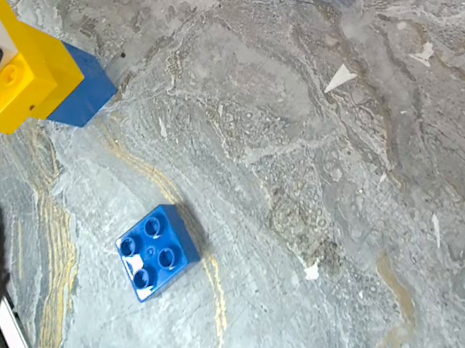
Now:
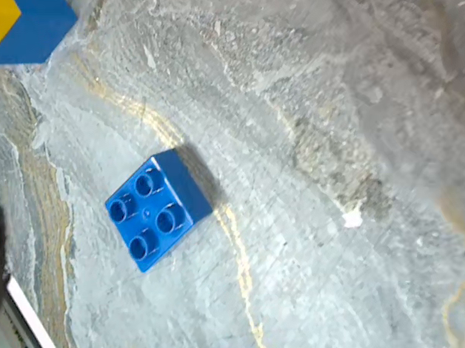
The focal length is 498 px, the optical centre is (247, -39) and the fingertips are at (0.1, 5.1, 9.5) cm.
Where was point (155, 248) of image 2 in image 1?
[153, 282]
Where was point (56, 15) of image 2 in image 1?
[102, 84]
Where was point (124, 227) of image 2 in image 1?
[130, 261]
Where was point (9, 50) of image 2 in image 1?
[69, 106]
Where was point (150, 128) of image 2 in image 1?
[156, 186]
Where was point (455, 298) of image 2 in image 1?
[384, 342]
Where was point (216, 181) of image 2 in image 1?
[206, 234]
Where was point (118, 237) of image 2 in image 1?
[118, 276]
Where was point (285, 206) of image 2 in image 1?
[259, 259]
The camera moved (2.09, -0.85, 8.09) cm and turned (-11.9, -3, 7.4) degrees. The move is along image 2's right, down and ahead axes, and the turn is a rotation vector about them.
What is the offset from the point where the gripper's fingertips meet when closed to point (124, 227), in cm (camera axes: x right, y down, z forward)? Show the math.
Match in image 1: (130, 261)
Lens distortion: small
With the camera's turn undone = (130, 261) rotated by (11.9, 3, -7.4) degrees = (196, 142)
Shift in y = 142 - 227 = -85 px
Pixels from centre = 142 - (-39) = 181 px
Depth = (focal length * move down - pixels from centre * move ahead) / shift = (498 * (-0.85) - 181 * 8.09) / (-85) = (-423.3 - 1464.29) / (-85) = -1887.59 / (-85) = 22.2 cm
Right of the camera ~ -5.4 cm
Down from the camera ~ 11.0 cm
From the fingertips = (right, down, depth) - fingertips = (-5.4, 11.0, 22.2) - (0.1, 5.1, 9.5) = (-5.5, 5.9, 12.7) cm
Between the fingers? no
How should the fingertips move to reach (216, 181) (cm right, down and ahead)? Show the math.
Match in image 1: (206, 234)
Lens distortion: small, but non-square pixels can throw off triangulation
Depth by eye ~ 22.3 cm
Right of the camera ~ -1.4 cm
Down from the camera ~ 9.2 cm
From the fingertips = (right, down, depth) - fingertips = (-1.4, 9.2, 22.3) - (0.1, 5.1, 9.5) = (-1.5, 4.1, 12.8) cm
Between the fingers? no
